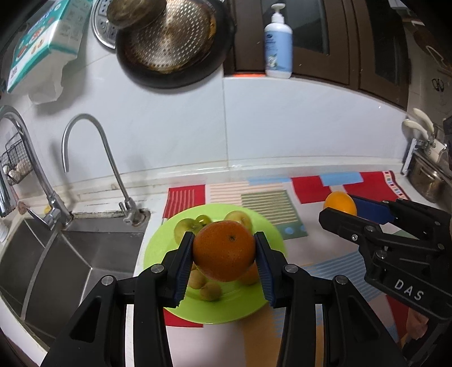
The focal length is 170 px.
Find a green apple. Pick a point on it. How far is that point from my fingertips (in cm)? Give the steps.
Where the fingertips would meet: at (223, 237), depth ≈ 13.1 cm
Green apple: at (237, 216), depth ≈ 26.3 cm
Ahead = object depth - fingertip depth = 26.3 - 13.1 = 13.2 cm
Right of the fingertips ≈ 2.1 cm
Down from the fingertips ≈ 0.2 cm
Distance = sqrt(ahead^2 + right^2 + down^2) = sqrt(13.2^2 + 2.1^2 + 0.2^2) = 13.4 cm
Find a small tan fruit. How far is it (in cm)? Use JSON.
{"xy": [211, 292], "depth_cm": 19.3}
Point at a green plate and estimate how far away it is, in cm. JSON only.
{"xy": [239, 301], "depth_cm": 19.2}
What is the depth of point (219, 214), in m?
0.322
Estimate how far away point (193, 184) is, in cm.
40.5
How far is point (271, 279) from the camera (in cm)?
7.2
